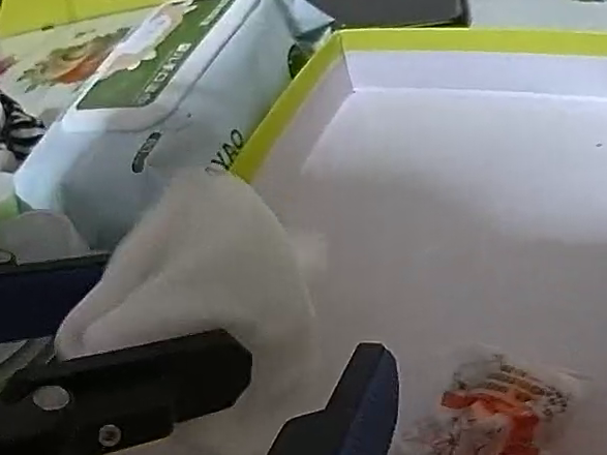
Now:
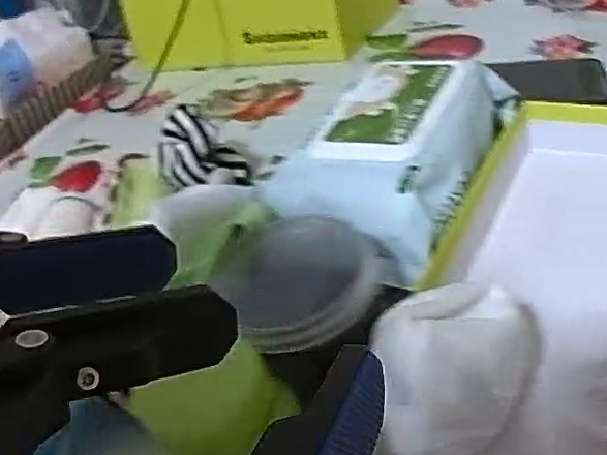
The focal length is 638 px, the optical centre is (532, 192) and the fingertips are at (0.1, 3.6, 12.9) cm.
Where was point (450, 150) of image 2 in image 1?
[214, 105]
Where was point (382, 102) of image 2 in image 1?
[145, 52]
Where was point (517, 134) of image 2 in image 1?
[324, 73]
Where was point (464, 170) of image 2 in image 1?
[236, 128]
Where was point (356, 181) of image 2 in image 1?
[97, 158]
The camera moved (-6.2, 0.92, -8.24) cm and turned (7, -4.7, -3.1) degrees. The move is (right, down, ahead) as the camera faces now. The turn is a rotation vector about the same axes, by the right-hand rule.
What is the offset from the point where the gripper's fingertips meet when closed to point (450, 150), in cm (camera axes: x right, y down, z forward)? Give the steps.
Match in image 1: (214, 105)
Lens distortion: too large to triangulate
Depth by eye ≈ 31.6 cm
Right of the camera = (x - centre x) * depth / focal length = (450 - 532) * 31.6 / 638 = -4.1 cm
Down from the camera = (y - centre y) * depth / focal length = (150 - 192) * 31.6 / 638 = -2.1 cm
From the fingertips = (right, down, depth) - fingertips = (-4.1, -2.1, 31.6) - (0.1, 3.6, 12.9) = (-4.2, -5.7, 18.7) cm
Is that point where the fingertips would close? no
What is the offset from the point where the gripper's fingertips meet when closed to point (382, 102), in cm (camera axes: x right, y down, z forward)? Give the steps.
Match in image 1: (145, 52)
Lens distortion: too large to triangulate
Depth by eye ≈ 33.3 cm
Right of the camera ≈ -8.0 cm
Down from the camera ≈ -4.8 cm
From the fingertips = (right, down, depth) - fingertips = (-8.0, -4.8, 33.3) - (0.1, 3.6, 12.9) = (-8.1, -8.4, 20.4) cm
Is that point where the fingertips would close? no
